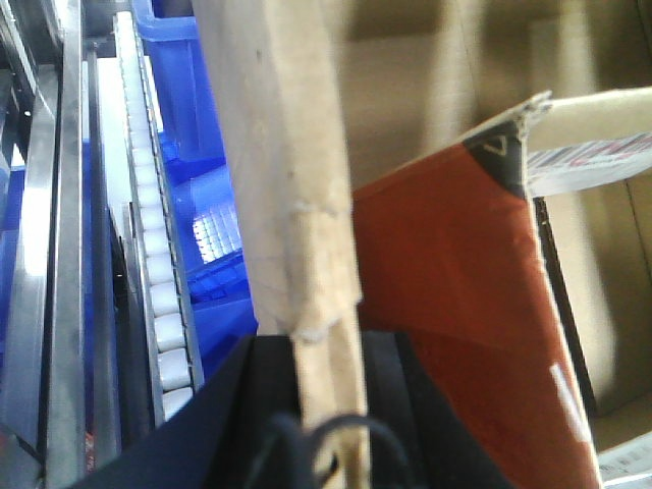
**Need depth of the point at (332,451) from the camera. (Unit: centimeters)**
8.0

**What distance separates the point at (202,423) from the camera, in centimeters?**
7.6

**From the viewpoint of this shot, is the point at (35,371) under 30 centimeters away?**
nope

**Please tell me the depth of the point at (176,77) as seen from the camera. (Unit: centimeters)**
58.5

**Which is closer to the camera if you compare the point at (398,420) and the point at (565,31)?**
point at (398,420)

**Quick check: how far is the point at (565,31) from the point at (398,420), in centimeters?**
33.4

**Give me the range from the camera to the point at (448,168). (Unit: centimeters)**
14.0

